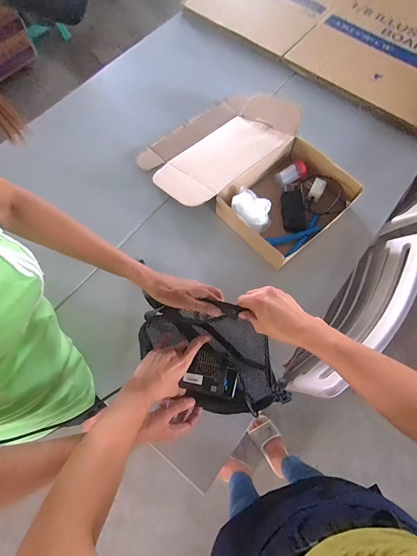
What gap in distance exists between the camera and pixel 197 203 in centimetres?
70.6

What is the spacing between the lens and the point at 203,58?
1021 mm

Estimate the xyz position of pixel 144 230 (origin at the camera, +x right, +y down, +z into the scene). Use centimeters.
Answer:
(-15.6, -11.5, 74.9)

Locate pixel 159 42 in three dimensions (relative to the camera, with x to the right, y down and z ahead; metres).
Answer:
(-0.160, -0.769, 1.009)

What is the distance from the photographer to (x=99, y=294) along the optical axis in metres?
0.68

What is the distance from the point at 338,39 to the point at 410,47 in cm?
23.7

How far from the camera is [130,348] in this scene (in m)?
0.66

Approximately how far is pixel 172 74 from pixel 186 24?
18.0 cm

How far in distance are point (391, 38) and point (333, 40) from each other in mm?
213

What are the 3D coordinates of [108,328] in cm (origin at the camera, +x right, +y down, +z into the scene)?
(-21.9, 10.9, 67.5)

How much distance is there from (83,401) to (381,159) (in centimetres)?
103.8

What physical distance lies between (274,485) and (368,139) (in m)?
1.34

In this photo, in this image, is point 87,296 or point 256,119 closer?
point 87,296

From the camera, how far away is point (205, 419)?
0.56m

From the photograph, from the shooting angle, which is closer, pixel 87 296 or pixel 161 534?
pixel 87 296

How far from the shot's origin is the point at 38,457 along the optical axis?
1.160 ft

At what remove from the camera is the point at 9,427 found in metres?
0.46

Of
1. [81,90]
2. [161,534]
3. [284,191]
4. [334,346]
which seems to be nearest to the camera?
[334,346]

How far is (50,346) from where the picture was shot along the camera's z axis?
0.46 meters

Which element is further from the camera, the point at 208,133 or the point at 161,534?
the point at 161,534

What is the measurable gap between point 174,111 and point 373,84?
61.4cm

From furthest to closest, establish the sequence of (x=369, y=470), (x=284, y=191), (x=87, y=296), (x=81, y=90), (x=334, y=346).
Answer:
(x=369, y=470) → (x=81, y=90) → (x=284, y=191) → (x=87, y=296) → (x=334, y=346)

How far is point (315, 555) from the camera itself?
0.30 m
